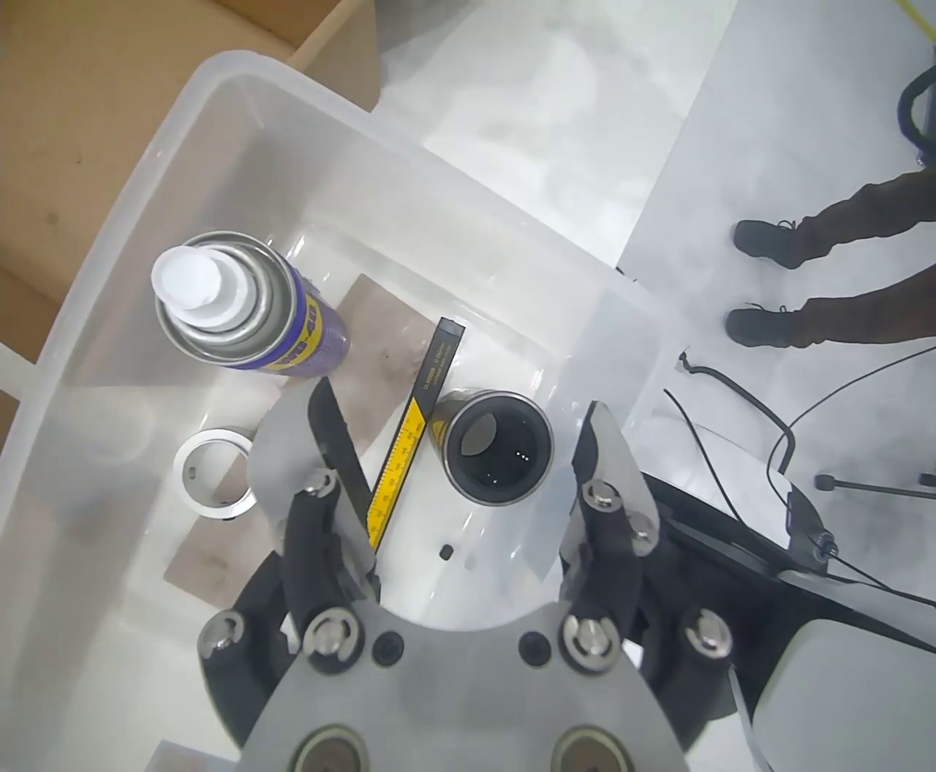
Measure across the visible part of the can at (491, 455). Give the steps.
True size ≈ 5.1 cm
Edge pixels: (491, 390), (491, 505)
Size in the image = 505 − 390 = 115 px
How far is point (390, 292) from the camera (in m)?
0.211
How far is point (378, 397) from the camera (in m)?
0.212
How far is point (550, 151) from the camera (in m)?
0.223
